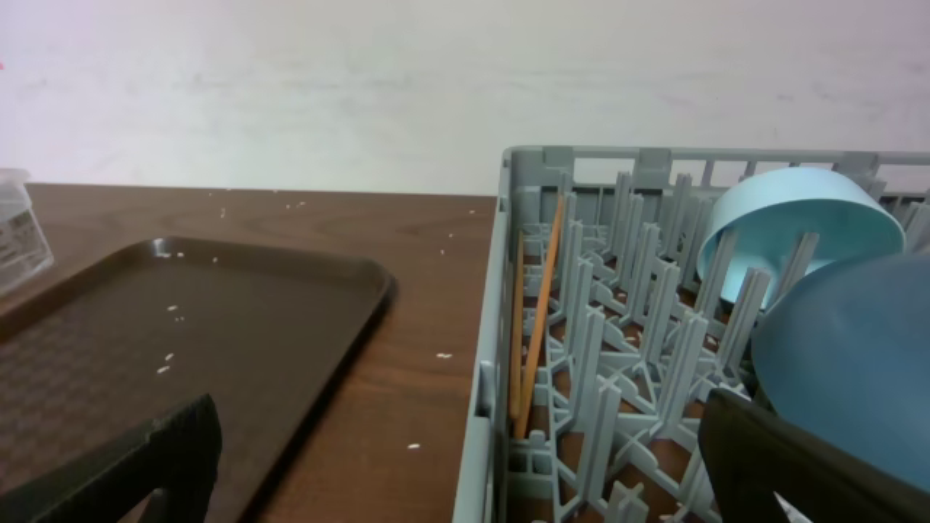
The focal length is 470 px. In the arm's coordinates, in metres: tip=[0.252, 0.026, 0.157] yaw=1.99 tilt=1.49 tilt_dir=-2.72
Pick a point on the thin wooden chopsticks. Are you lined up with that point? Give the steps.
Thin wooden chopsticks: pixel (541, 314)
Where the gripper would land if lowered vertically: below the picture
Offset right in the picture: about 0.052 m
Offset up in the picture: about 0.214 m
Picture right, in the arm's axes = (cos(yaw), sin(yaw)) = (cos(1.99), sin(1.99)) = (-0.407, 0.913)
Picture up, in the arm's axes = (-sin(yaw), cos(yaw)) = (-0.913, -0.407)
Move = offset right * picture right + offset up * picture up = 0.052 * (-0.407, 0.913) + 0.214 * (-0.913, -0.407) = (-0.217, -0.040) m
Goal = tip + move = (0.252, 0.026) + (-0.217, -0.040) = (0.035, -0.014) m
Length of the move = sqrt((-0.217)^2 + (-0.040)^2) = 0.221 m
Lined up (within 0.02 m)? 0.221 >= 0.02, so no
